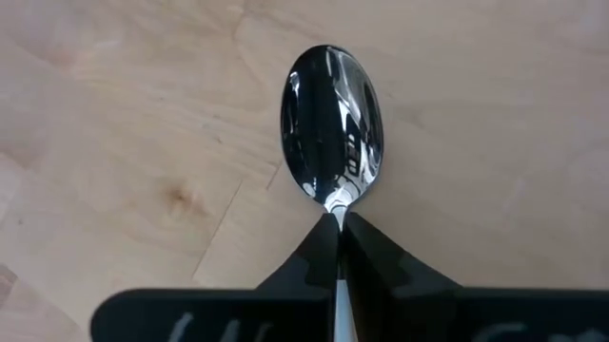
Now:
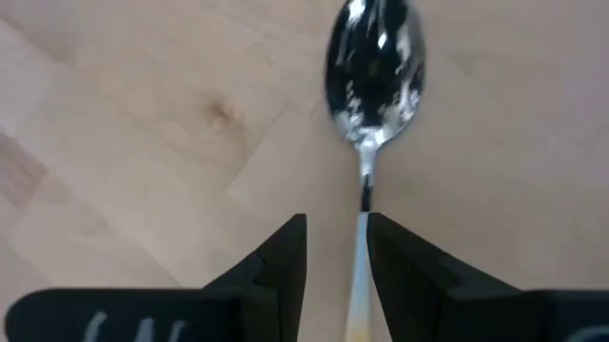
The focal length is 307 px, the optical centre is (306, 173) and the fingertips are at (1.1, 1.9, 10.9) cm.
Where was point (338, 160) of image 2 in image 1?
[304, 228]
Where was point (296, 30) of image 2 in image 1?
[243, 109]
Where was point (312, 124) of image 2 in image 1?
[271, 196]
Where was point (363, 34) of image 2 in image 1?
[307, 101]
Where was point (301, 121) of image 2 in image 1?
[259, 194]
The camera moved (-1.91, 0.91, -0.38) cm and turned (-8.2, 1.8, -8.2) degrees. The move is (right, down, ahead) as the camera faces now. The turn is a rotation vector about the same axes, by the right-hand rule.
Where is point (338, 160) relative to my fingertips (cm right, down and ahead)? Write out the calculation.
Match in image 1: (304, 228)
Lens distortion: small
Corrected for the turn = (304, 228) rotated by (8.2, -1.8, 8.2) degrees = (290, 182)
Shift in x = 290 − 338 = -48 px
Pixels from centre = 290 − 306 = -16 px
Depth = (focal length × move right − pixels from centre × move ahead) ÷ shift = (307 × (-1.91) − (-16) × (-0.38)) ÷ (-48) = (-586.37 − 6.08) ÷ (-48) = -592.45 ÷ (-48) = 12.3 cm
Right of the camera = (x − centre x) × depth ÷ focal length = (338 − 306) × 12.3 ÷ 307 = 1.3 cm
Down from the camera = (y − centre y) × depth ÷ focal length = (160 − 173) × 12.3 ÷ 307 = -0.5 cm
From the fingertips = (right, down, depth) − fingertips = (1.3, -0.5, 12.3) − (1.1, 1.9, 10.9) = (0.2, -2.4, 1.4) cm
Would the fingertips close on that exact spot? no
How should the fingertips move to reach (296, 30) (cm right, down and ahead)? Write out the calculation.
Match in image 1: (243, 109)
Lens distortion: small
Corrected for the turn = (243, 109) rotated by (8.2, -1.8, 8.2) degrees = (243, 51)
Shift in x = 243 − 296 = -53 px
Pixels from centre = 243 − 306 = -63 px
Depth = (focal length × move right − pixels from centre × move ahead) ÷ shift = (307 × (-1.91) − (-63) × (-0.38)) ÷ (-53) = (-586.37 − 23.94) ÷ (-53) = -610.31 ÷ (-53) = 11.5 cm
Right of the camera = (x − centre x) × depth ÷ focal length = (296 − 306) × 11.5 ÷ 307 = -0.4 cm
Down from the camera = (y − centre y) × depth ÷ focal length = (30 − 173) × 11.5 ÷ 307 = -5.4 cm
From the fingertips = (right, down, depth) − fingertips = (-0.4, -5.4, 11.5) − (1.1, 1.9, 10.9) = (-1.5, -7.3, 0.6) cm
Would the fingertips close on that exact spot? no
